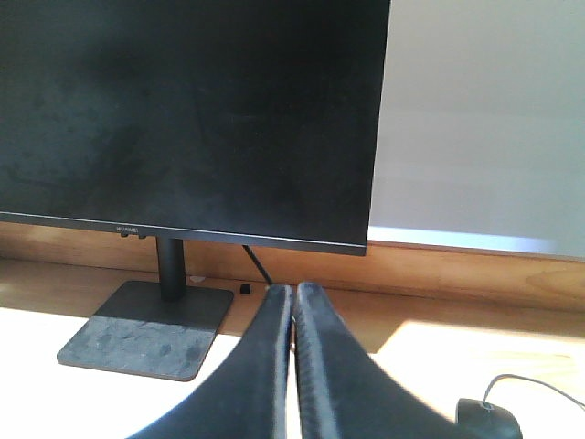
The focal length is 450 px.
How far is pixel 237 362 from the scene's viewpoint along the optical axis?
0.080 m

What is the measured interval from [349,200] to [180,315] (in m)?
0.299

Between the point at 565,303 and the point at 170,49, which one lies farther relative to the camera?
the point at 565,303

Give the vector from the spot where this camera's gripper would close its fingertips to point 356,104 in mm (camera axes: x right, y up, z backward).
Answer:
(59, 125, -305)

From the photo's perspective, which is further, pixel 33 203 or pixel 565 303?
pixel 565 303

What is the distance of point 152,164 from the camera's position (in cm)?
47.6

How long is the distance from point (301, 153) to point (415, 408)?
39.0 centimetres

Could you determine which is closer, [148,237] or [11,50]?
[11,50]

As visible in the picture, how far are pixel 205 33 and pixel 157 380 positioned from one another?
0.371 meters

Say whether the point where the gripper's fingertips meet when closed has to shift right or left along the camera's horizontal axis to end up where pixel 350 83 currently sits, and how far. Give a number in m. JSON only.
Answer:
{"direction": "right", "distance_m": 0.052}

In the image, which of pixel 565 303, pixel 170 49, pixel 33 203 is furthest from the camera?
pixel 565 303

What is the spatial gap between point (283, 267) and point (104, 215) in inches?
11.12

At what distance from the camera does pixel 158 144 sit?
0.469m

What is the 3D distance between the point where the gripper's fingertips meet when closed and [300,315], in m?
0.021

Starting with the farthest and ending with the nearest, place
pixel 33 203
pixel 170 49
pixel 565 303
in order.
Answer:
pixel 565 303, pixel 33 203, pixel 170 49

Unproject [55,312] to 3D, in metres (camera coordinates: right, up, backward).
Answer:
(-0.324, -0.145, -0.620)

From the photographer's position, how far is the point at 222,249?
0.694m

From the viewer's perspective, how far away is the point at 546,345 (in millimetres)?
585

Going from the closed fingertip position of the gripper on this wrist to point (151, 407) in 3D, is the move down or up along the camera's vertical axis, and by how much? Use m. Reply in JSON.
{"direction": "down", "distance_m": 0.178}

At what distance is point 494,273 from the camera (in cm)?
64.9

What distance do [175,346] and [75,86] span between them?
31.5 cm

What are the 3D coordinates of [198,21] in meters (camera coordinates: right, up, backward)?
(-0.088, 0.171, -0.422)

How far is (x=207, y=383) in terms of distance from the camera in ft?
0.239

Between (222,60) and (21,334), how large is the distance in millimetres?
431

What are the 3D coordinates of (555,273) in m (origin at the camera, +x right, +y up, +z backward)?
(0.364, -0.094, -0.637)

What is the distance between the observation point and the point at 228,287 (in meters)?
0.684

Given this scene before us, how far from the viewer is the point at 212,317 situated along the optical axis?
1.982 feet
